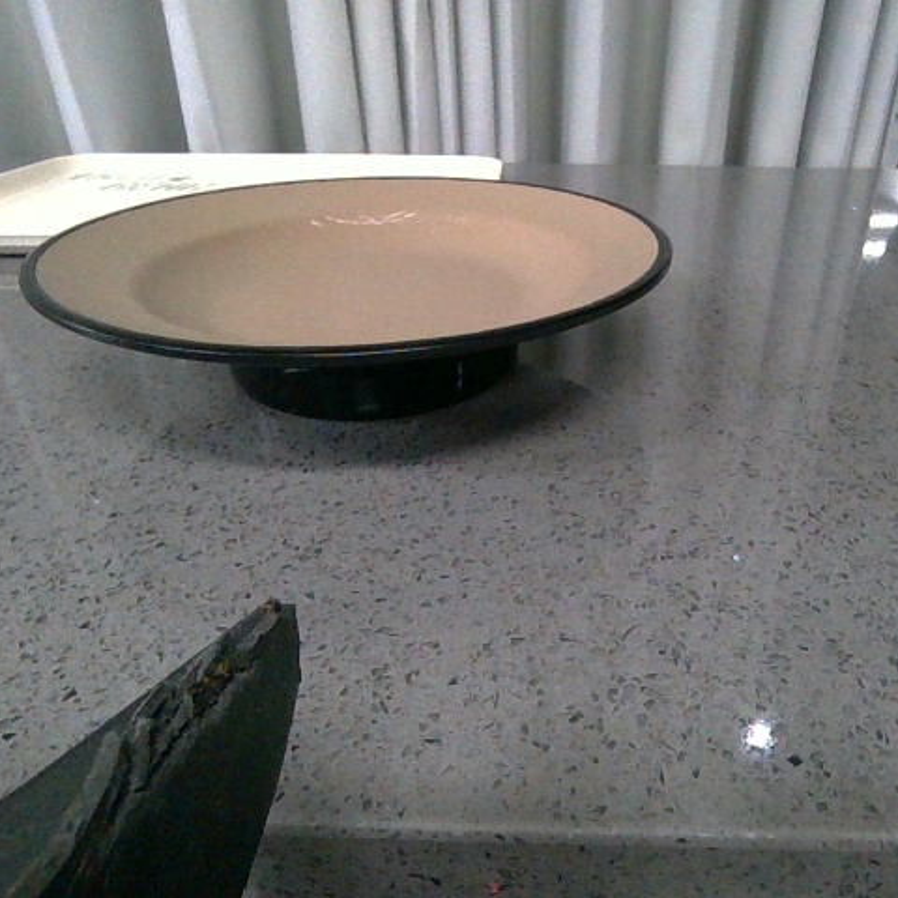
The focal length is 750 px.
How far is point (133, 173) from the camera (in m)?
0.61
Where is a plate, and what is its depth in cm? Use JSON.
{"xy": [347, 260], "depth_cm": 33.9}
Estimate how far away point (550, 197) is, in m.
0.34
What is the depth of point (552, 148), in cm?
71.3
